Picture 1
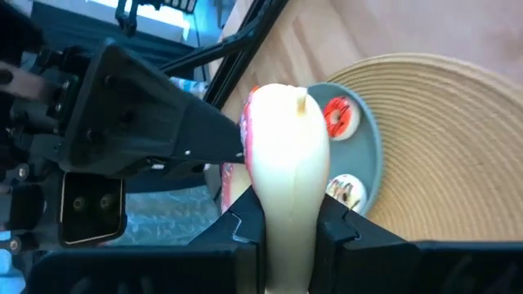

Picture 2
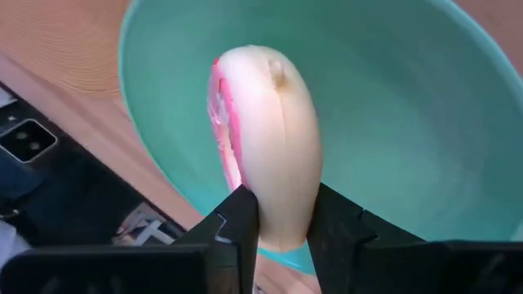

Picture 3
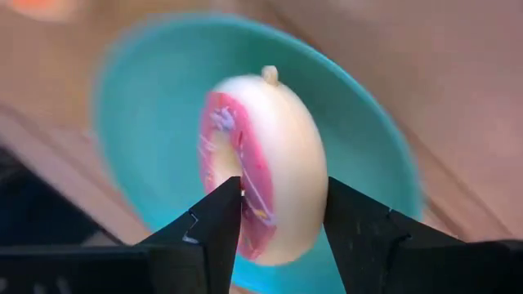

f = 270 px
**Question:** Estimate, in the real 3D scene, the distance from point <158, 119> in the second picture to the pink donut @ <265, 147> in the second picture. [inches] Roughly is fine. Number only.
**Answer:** 4

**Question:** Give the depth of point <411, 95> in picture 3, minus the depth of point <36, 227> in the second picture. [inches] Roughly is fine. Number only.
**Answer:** -15

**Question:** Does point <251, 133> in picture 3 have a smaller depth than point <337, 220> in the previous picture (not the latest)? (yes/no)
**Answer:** No

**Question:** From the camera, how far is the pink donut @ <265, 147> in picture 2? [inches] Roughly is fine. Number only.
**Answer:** 3

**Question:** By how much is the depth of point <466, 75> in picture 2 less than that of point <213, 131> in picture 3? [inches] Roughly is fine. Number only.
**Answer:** 1

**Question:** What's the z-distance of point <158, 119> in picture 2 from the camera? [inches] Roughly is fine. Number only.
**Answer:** 7

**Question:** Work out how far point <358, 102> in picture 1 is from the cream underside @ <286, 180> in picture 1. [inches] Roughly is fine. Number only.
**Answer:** 9

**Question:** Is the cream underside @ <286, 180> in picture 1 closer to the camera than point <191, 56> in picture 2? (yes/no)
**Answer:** Yes

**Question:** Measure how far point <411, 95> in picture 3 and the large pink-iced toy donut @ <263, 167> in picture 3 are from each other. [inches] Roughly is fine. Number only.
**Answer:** 3

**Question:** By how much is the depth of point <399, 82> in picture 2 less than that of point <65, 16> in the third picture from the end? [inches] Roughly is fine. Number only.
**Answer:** 104

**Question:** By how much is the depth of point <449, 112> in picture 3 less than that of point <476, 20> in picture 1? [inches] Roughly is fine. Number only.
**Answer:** 4

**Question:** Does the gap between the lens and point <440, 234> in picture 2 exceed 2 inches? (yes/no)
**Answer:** Yes

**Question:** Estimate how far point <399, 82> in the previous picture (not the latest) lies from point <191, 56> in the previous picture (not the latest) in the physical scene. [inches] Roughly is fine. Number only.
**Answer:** 4

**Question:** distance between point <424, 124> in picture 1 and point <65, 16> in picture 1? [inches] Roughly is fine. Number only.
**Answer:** 141

